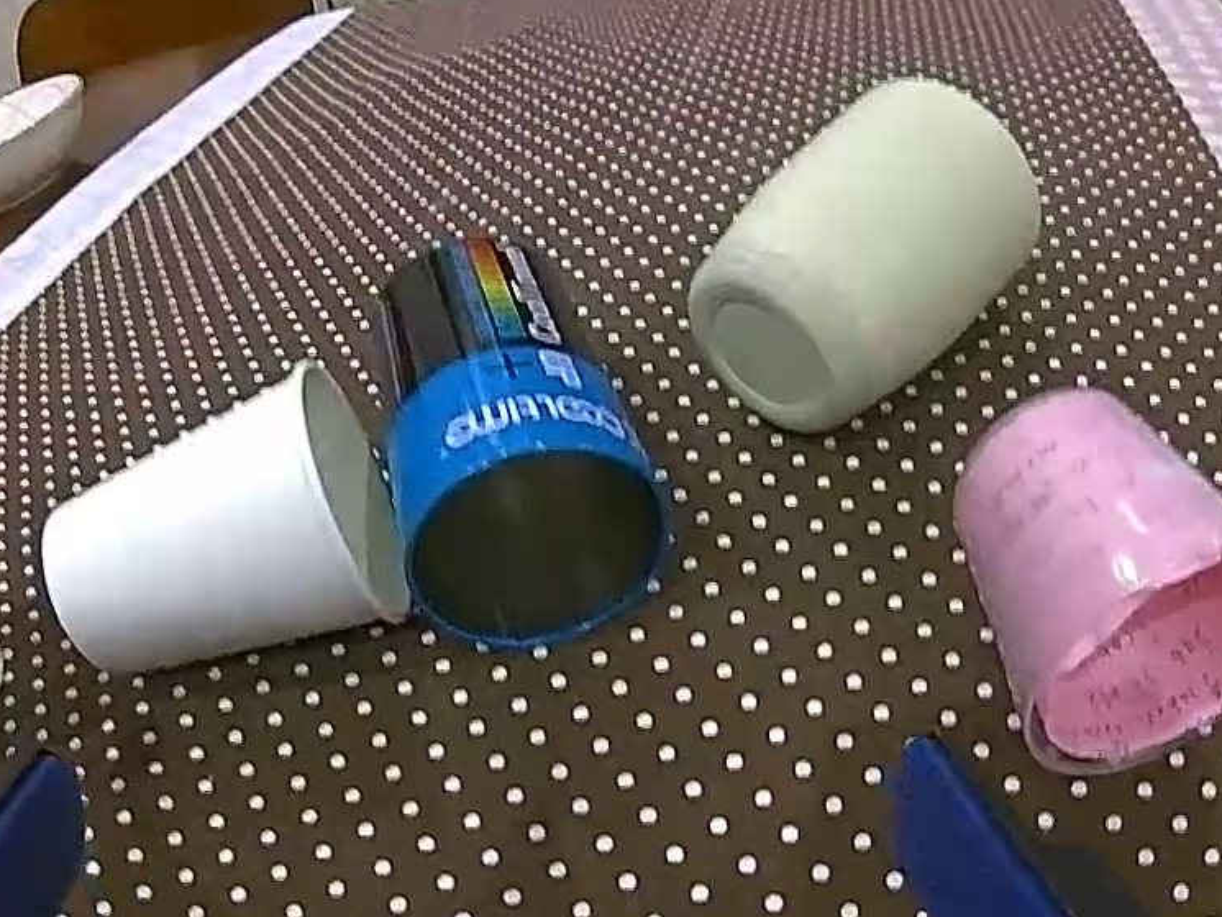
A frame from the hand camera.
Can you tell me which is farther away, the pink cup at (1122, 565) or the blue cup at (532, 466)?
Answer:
It's the blue cup.
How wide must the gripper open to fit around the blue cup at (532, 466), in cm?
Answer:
Around 6.1 centimetres, I'd say.
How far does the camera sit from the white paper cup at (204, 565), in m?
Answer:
That's 0.248 metres.
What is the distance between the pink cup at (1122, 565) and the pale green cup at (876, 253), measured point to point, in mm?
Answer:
approx 120 millimetres
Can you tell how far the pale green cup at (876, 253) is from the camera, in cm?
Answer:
Around 25.8 centimetres.
